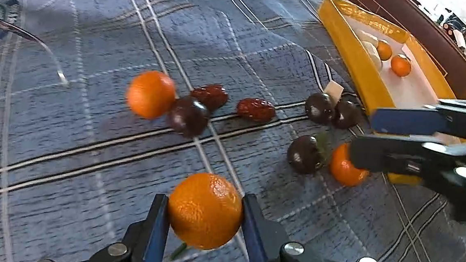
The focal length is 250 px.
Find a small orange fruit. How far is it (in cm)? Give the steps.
Location: (205, 207)
Edges: (176, 187), (234, 234)
Size in the image = sqrt((234 - 176)^2 + (234 - 187)^2) = 75 px
Actual size ≈ 3.4 cm
Depth = focal length * actual size / size in the image = 250 * 3.4 / 75 = 11.3 cm
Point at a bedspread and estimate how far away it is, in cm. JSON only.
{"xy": [34, 167], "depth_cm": 13.9}
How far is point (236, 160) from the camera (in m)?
0.177
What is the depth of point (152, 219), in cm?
9.6
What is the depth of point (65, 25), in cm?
22.7
